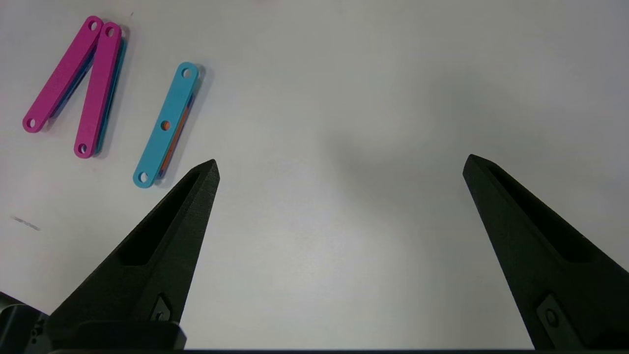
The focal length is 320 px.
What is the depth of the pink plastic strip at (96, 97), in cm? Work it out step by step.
Physical size ~ 12.8 cm
Endpoints: (83, 158), (113, 23)
Size in pixels = sqrt((113 - 83)**2 + (158 - 23)**2) = 138 px
Depth = focal length * physical size / size in pixels = 320 * 12.8 / 138 = 29.7 cm
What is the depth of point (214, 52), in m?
0.290
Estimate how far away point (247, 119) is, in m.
0.282
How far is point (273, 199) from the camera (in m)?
0.275
